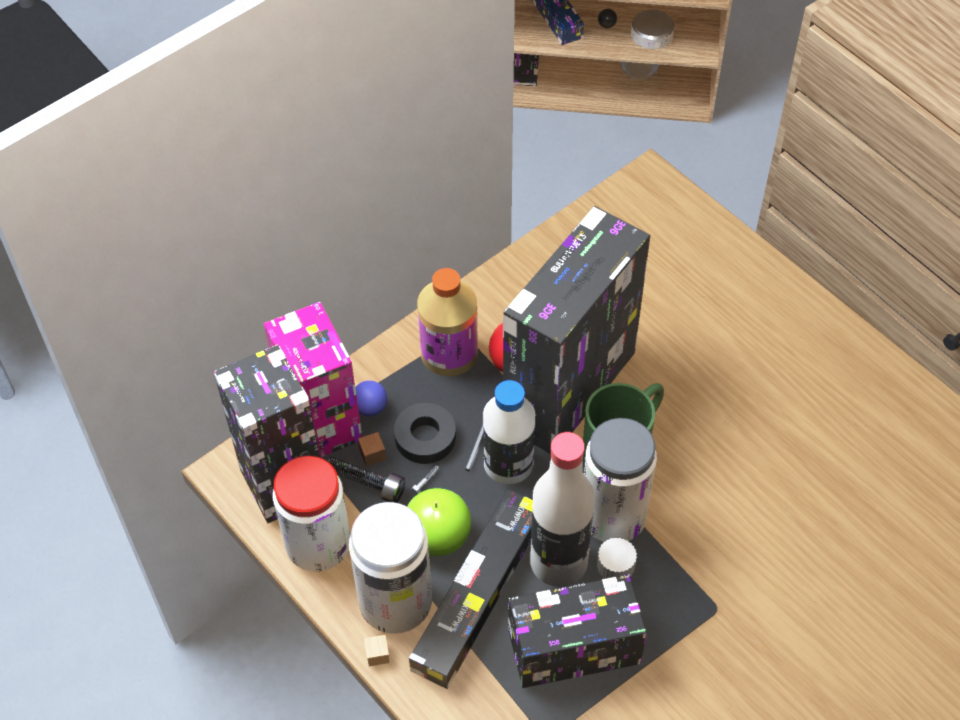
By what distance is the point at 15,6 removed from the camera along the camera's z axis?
2735 millimetres

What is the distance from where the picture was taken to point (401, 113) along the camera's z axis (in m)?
2.00

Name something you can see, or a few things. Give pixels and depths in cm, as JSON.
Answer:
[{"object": "bottle", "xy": [508, 434], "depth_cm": 157.3}]

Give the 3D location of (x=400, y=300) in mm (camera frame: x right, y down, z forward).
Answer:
(-120, -90, 2308)

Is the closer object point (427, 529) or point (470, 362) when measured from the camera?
point (427, 529)

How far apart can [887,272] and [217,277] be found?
113.8cm

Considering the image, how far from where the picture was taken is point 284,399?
4.886 feet

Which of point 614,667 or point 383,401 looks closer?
point 614,667

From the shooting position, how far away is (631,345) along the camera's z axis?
172.0 cm

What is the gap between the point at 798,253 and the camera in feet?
8.80

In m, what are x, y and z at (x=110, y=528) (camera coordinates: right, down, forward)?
(-0.641, 0.292, 2.660)

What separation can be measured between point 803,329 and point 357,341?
0.77m

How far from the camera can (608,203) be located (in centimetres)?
187.8

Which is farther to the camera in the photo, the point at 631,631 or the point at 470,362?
the point at 470,362

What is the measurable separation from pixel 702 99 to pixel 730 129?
95 millimetres

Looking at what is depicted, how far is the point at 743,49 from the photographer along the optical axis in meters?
3.31

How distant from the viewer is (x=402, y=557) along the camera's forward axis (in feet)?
4.72

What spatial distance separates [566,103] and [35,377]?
1213 millimetres
